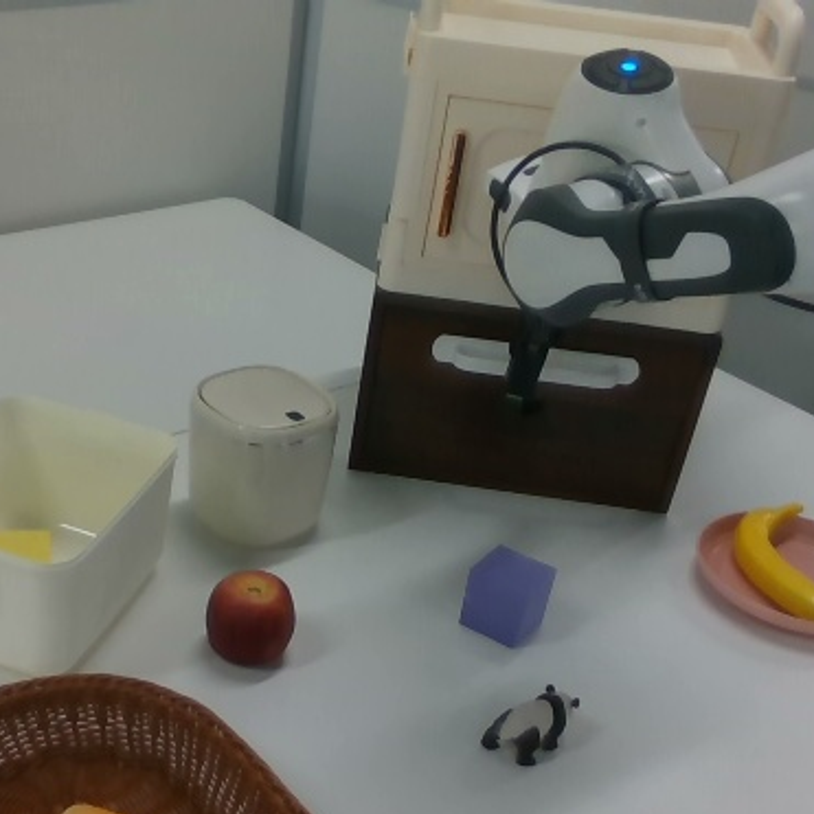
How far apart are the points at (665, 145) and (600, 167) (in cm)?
5.7
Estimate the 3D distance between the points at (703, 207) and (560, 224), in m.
0.125
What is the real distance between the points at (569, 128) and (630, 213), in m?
0.156
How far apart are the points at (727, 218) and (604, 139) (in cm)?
20.7
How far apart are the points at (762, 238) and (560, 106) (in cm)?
27.0
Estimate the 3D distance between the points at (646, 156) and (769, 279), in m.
0.209
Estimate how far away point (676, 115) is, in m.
0.989
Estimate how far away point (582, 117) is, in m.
1.003
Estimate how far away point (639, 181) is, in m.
0.975
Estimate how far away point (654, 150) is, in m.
0.984
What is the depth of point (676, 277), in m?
0.874
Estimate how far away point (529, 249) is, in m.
0.969
